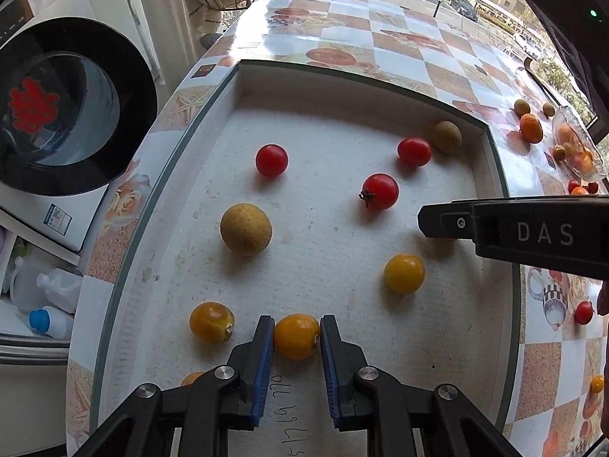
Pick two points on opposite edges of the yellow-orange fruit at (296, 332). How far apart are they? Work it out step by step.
True size ≈ 2.1 cm
Endpoints: (296, 313), (296, 360)
Size in pixels = 360 - 313 = 47 px
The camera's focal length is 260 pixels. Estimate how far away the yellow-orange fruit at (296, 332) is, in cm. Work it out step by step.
Distance = focal length · true size / size in pixels = 260 · 2.1 / 47 = 11.6 cm
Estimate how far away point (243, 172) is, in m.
0.160
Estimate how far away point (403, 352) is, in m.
0.127
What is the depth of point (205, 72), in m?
0.204
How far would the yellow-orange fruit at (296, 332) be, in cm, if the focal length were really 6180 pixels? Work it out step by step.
Distance = focal length · true size / size in pixels = 6180 · 2.1 / 47 = 276.1 cm
